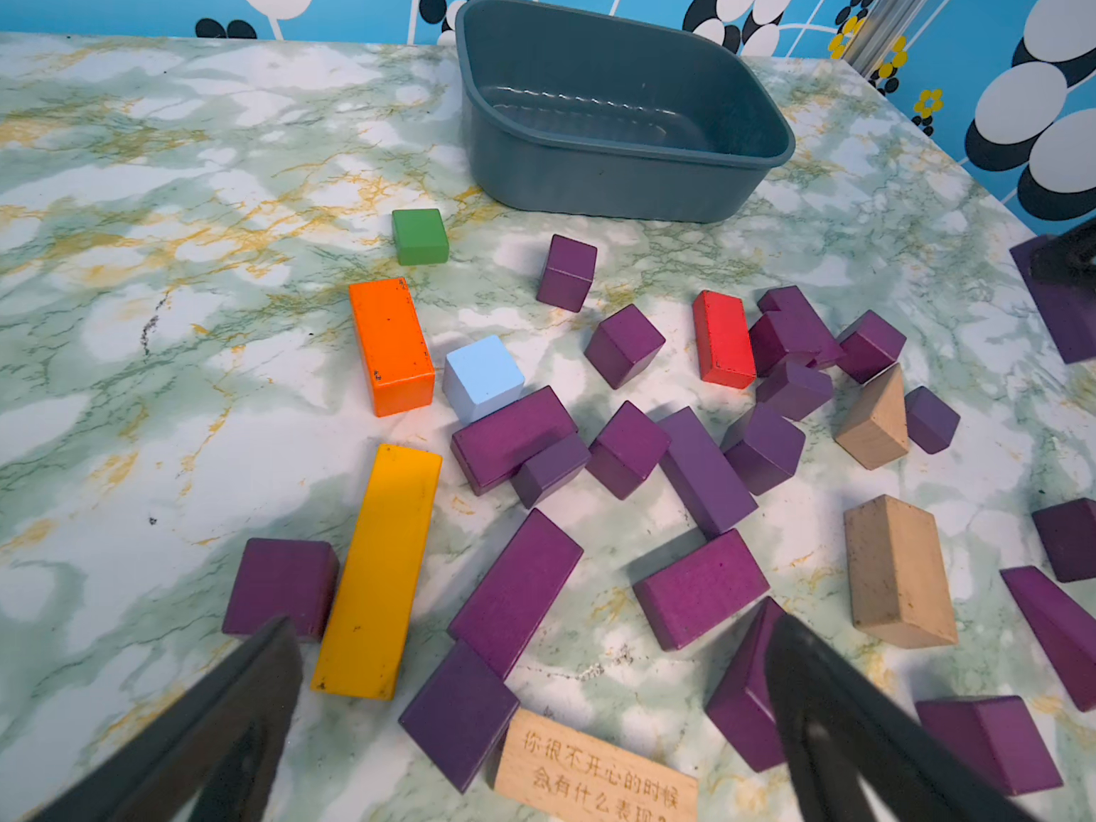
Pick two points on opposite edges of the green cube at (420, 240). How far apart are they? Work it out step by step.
Actual size ≈ 3.3 cm
Opposite edges: (418, 209), (423, 263)
Apparent size = sqrt((423 - 418)^2 + (263 - 209)^2) = 54 px
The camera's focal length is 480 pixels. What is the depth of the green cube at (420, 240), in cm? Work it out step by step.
Distance from the camera = focal length * actual size / apparent size = 480 * 3.3 / 54 = 29.3 cm
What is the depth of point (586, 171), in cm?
30.9
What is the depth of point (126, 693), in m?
0.168
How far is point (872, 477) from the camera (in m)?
0.292
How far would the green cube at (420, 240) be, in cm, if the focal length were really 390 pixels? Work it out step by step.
Distance from the camera = focal length * actual size / apparent size = 390 * 3.3 / 54 = 23.8 cm
